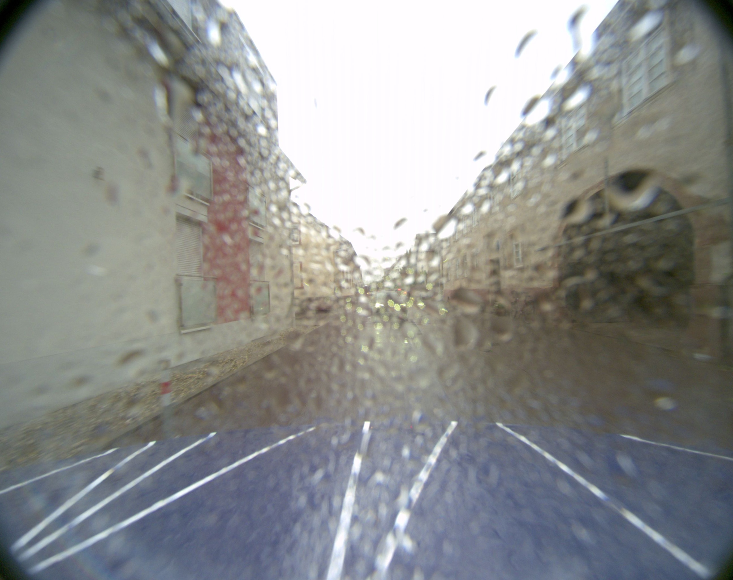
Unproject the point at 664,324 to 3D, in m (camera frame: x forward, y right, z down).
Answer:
(7.30, 8.42, 0.90)

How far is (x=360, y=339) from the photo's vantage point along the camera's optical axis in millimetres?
8407

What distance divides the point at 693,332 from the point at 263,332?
392 inches

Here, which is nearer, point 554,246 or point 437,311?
point 554,246

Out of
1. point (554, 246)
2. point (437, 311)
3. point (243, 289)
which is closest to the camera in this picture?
point (243, 289)

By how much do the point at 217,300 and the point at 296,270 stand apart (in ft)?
43.3

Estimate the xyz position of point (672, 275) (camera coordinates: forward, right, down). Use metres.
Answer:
(8.16, 9.65, -0.55)

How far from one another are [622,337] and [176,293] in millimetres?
10444

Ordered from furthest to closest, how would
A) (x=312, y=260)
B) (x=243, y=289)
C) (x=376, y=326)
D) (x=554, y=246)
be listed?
(x=312, y=260) → (x=376, y=326) → (x=554, y=246) → (x=243, y=289)

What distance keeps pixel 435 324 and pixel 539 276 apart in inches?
165

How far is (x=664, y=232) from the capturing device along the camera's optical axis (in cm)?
814

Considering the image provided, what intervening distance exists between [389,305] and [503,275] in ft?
18.3

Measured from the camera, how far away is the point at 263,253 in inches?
337

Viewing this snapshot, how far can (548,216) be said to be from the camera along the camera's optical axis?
847cm

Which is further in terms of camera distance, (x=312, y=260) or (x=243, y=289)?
(x=312, y=260)

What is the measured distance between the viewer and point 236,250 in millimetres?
7125

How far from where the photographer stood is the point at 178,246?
5.41 metres

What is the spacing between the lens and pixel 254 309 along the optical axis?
25.5 ft

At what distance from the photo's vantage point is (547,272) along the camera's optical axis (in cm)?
870

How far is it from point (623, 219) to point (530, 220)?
2515mm

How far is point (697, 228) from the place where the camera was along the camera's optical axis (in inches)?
175

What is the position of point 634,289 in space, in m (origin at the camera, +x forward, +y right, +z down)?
(8.22, 8.51, -0.12)

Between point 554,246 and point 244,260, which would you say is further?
point 554,246
